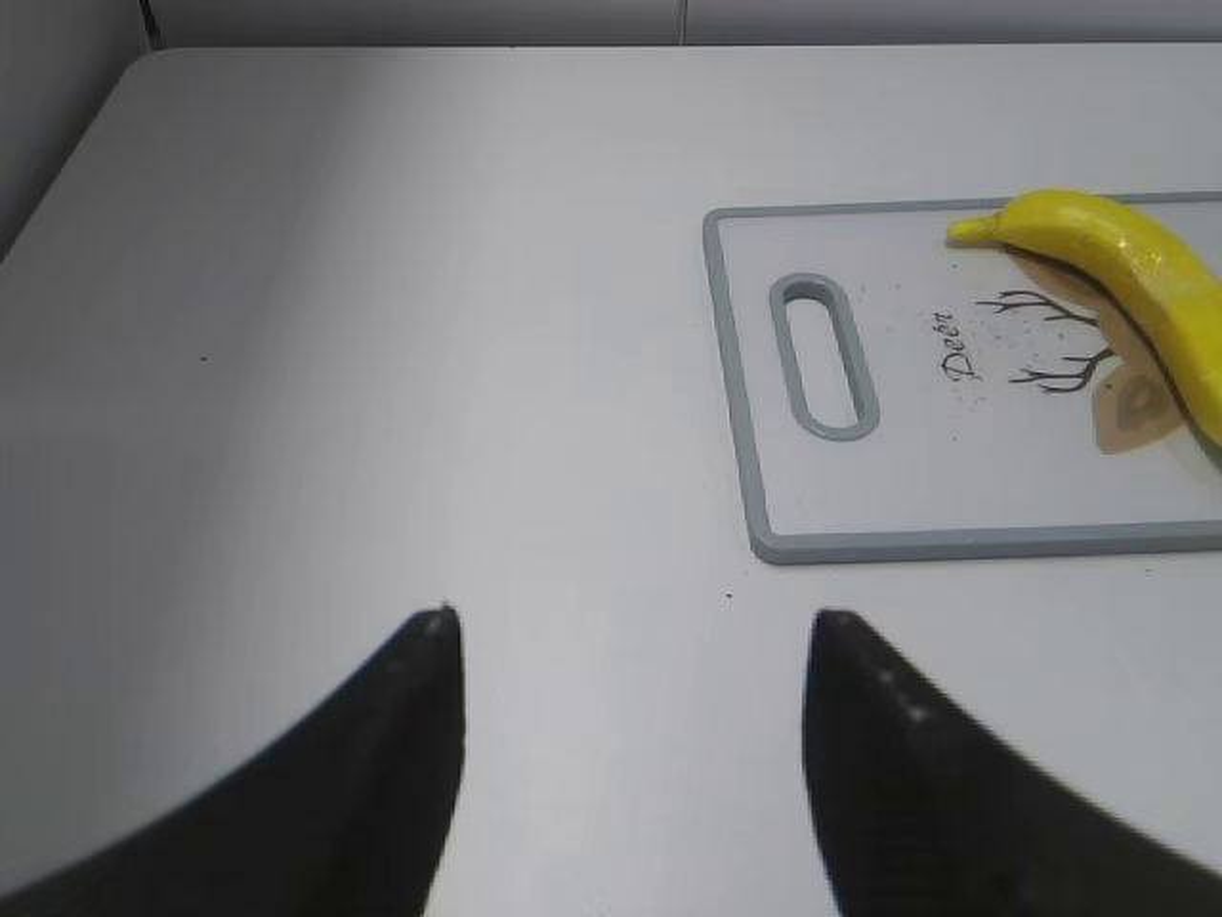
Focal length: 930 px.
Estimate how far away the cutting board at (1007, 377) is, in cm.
43.9
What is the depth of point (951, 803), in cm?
7.6
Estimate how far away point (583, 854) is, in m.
0.32
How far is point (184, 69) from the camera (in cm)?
64.8
